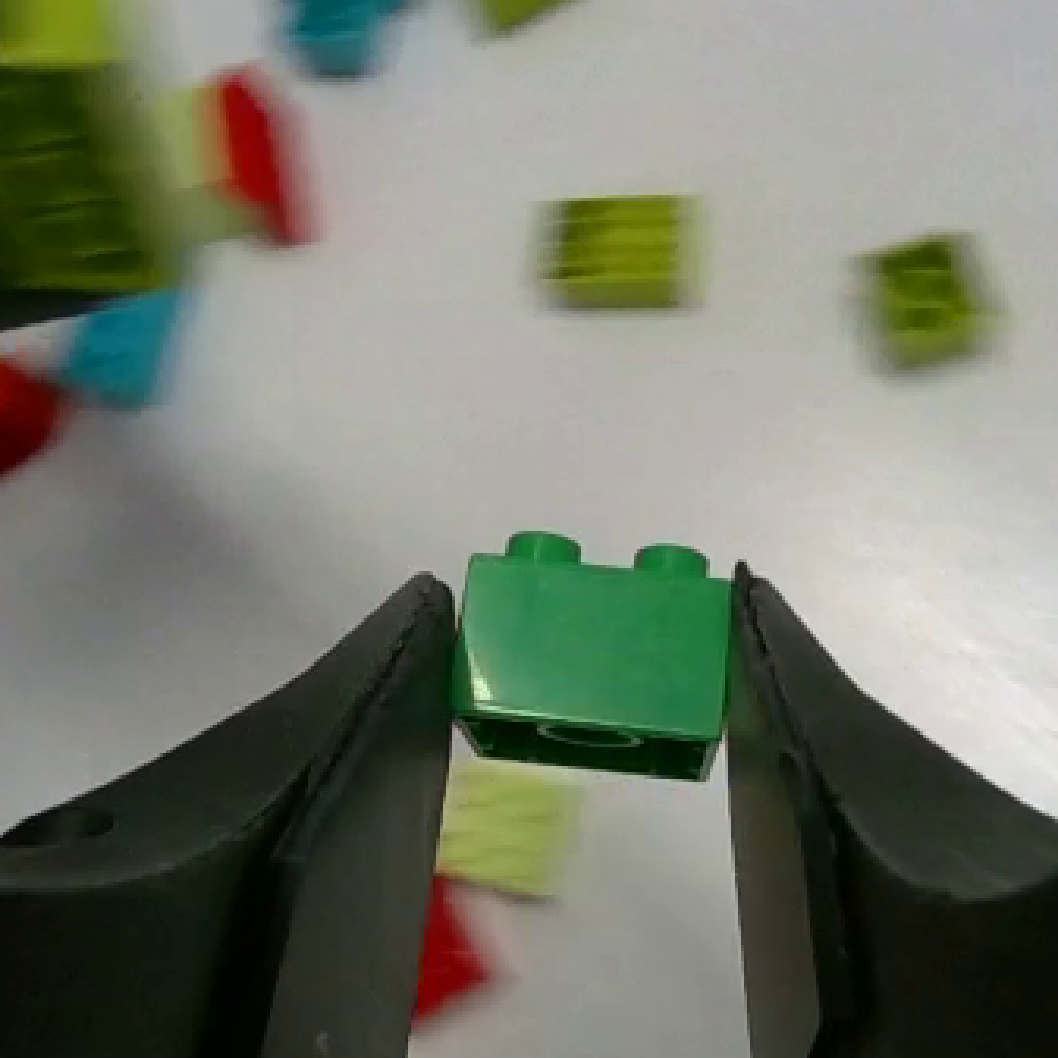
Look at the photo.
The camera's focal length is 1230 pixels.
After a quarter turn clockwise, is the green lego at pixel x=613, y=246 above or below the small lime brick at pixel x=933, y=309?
Above
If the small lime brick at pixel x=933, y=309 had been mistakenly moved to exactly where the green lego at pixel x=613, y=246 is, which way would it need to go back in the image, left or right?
Right
